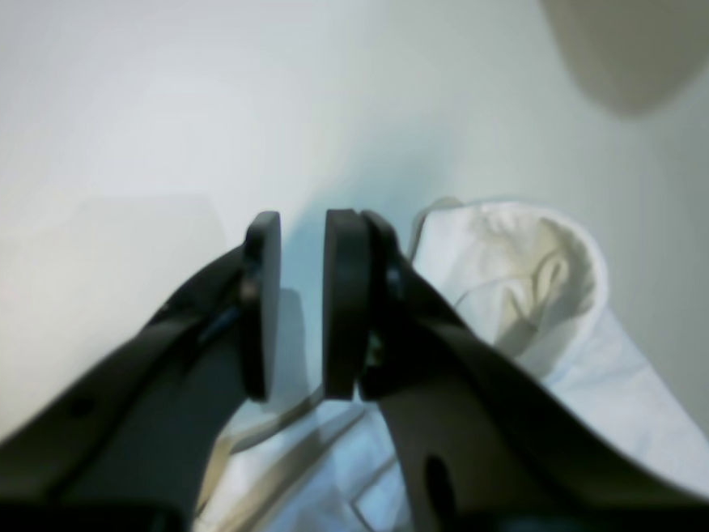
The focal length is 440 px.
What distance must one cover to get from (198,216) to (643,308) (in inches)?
8.90

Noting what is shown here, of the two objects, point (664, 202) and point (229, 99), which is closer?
point (229, 99)

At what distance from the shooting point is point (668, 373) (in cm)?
24.6

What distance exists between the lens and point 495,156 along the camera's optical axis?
0.210 meters

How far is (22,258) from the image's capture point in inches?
5.65

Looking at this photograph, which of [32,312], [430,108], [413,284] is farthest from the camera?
[430,108]

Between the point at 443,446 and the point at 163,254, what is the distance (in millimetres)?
127

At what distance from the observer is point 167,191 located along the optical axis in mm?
160

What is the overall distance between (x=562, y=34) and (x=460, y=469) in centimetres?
23.1

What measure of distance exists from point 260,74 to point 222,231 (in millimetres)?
65

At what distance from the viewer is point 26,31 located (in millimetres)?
144

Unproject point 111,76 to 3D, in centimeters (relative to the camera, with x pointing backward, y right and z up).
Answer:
(-15.4, -8.9, 6.9)

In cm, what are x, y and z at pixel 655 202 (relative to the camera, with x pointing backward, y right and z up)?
(-24.4, 15.9, 3.4)

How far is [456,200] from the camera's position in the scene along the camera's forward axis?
0.665ft

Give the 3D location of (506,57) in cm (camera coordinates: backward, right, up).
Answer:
(-21.3, 7.1, 9.9)

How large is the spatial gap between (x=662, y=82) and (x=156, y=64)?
0.839 ft

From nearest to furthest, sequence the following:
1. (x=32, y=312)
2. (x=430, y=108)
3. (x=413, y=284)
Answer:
(x=413, y=284)
(x=32, y=312)
(x=430, y=108)

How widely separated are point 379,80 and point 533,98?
80 millimetres

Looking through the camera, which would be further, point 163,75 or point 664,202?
point 664,202

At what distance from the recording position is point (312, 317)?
0.179m

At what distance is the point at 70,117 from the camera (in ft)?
0.488

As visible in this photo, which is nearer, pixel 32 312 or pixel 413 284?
pixel 413 284

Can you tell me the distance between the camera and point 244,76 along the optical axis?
170 mm
